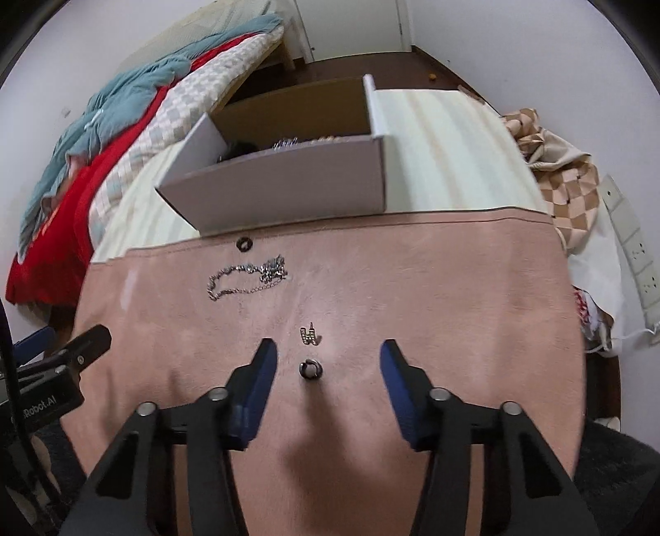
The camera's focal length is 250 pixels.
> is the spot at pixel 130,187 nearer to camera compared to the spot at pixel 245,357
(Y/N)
N
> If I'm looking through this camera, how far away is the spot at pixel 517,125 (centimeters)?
40.1 centimetres
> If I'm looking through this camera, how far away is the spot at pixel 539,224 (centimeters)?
15.6 centimetres
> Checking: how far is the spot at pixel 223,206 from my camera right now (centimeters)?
18.6 centimetres
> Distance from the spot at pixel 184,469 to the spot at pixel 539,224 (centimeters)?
34.6 centimetres
